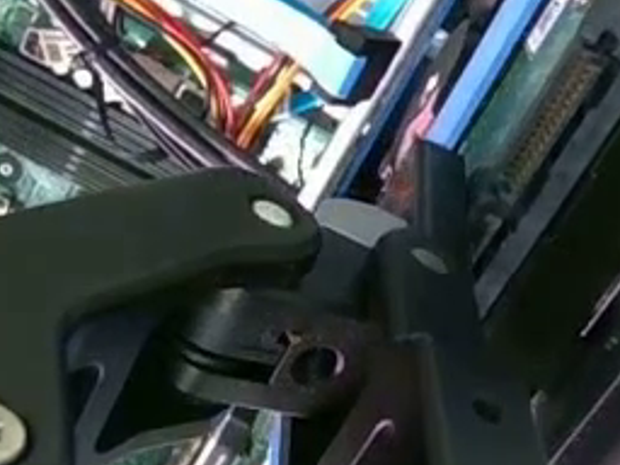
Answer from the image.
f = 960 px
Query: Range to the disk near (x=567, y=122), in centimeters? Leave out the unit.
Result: 13
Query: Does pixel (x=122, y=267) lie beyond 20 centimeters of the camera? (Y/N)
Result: N.
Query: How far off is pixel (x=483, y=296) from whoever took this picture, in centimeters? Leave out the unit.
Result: 13
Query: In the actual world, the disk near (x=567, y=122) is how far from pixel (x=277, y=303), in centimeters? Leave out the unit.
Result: 5
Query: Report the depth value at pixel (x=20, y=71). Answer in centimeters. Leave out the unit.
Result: 37
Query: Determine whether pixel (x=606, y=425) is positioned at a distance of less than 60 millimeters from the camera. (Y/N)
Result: N.
